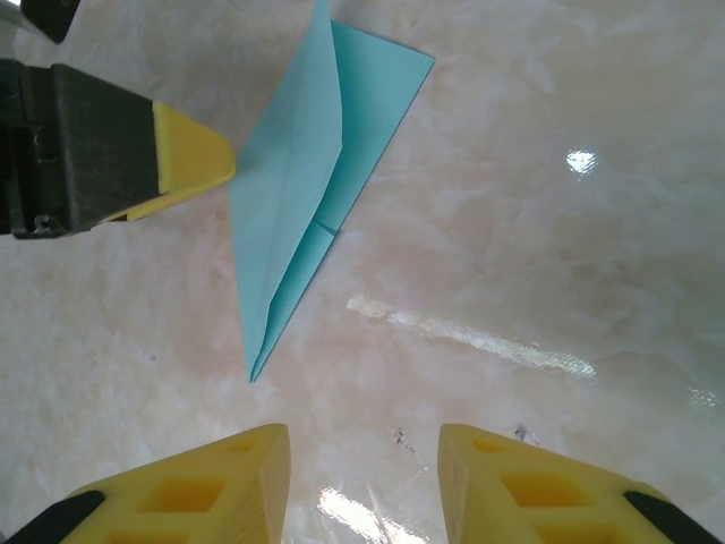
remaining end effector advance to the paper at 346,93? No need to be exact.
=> 19 centimetres.
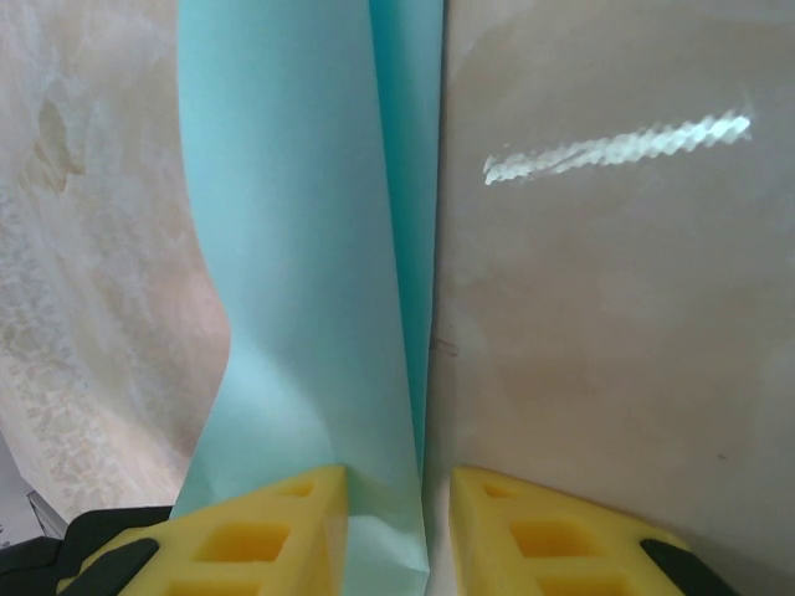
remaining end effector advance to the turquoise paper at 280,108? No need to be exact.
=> 2 centimetres.
